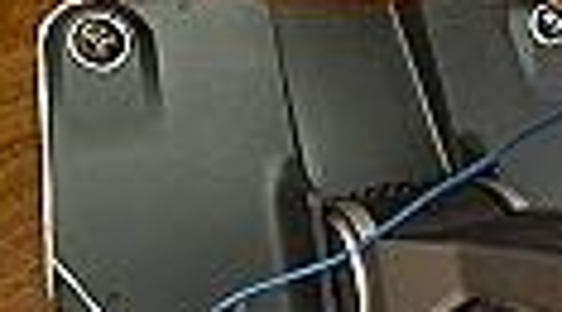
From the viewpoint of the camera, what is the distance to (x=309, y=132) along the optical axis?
47.3 cm

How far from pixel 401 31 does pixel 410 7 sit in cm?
3.1

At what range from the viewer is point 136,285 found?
1.280 ft

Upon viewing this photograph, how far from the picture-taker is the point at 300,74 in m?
0.49

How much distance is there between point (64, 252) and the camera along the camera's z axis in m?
0.39

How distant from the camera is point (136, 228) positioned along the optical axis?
40.0cm

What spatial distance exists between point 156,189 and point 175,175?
2.1 centimetres

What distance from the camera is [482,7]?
1.788 feet

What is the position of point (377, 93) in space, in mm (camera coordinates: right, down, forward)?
(116, -75, 515)

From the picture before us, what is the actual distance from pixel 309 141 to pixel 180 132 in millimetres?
136

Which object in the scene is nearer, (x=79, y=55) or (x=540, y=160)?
(x=79, y=55)

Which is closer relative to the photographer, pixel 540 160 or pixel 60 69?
pixel 60 69

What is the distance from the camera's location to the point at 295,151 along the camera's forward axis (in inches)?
17.22

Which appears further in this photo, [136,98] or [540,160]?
[540,160]

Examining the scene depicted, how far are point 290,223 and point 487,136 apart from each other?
0.876 ft

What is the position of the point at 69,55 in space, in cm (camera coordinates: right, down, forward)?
(-19.6, -9.5, 41.5)

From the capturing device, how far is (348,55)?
1.687ft

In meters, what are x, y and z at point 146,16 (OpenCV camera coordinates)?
(-0.134, -0.140, 0.438)

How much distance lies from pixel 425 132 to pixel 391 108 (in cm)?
5.4

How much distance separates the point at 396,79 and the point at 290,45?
0.14 meters

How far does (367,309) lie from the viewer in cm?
33.3
